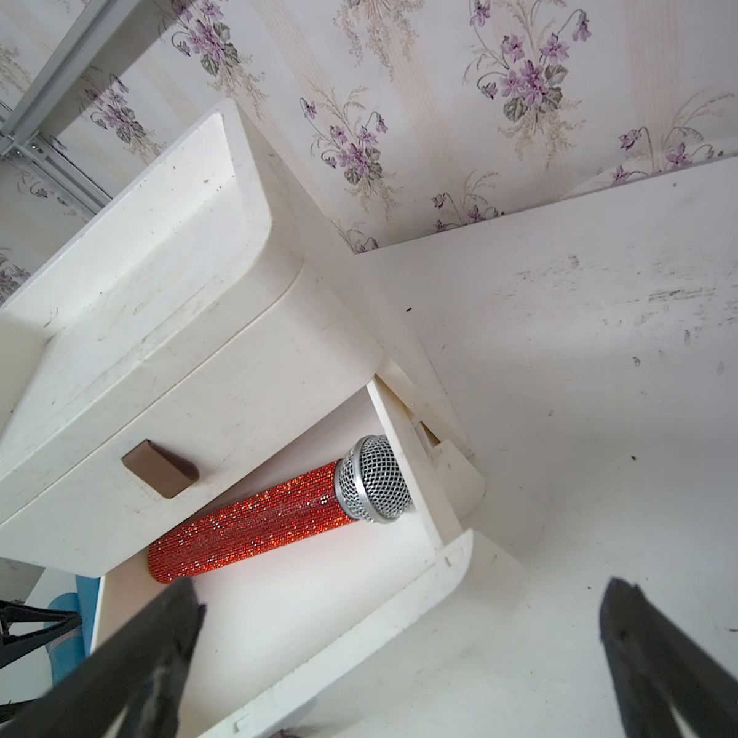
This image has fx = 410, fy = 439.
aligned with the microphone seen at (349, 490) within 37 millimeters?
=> No.
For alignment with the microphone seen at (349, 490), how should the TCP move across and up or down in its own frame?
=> Left: 28 millimeters / down: 86 millimeters.
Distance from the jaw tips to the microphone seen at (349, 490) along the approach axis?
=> 129 millimeters.
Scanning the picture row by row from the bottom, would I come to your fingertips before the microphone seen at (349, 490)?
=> Yes.
